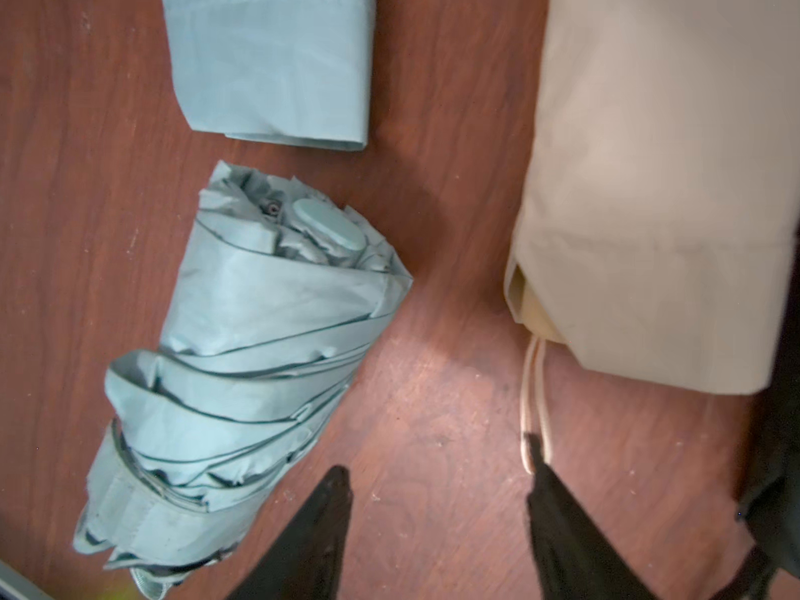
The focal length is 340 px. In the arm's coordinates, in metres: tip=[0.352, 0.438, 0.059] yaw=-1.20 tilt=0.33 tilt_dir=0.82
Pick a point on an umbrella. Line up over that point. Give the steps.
Umbrella: pixel (292, 283)
Going straight down, the gripper lands at: (465, 409)
Error right in the image ≈ -0.038 m
Error up in the image ≈ 0.054 m
Image right, in the arm's axes = (cos(yaw), sin(yaw)) = (cos(-1.20), sin(-1.20)) = (0.362, -0.932)
Image up, in the arm's axes = (-sin(yaw), cos(yaw)) = (0.932, 0.362)
Move = error right × image right + error up × image up = -0.038 × (0.362, -0.932) + 0.054 × (0.932, 0.362) = (0.037, 0.055) m
Goal = tip + move = (0.352, 0.438) + (0.037, 0.055) = (0.389, 0.493) m
Length of the move = √(0.037² + 0.055²) = 0.066 m
Lined up before moving (within 0.02 m)? 0.066 ≥ 0.02, so no
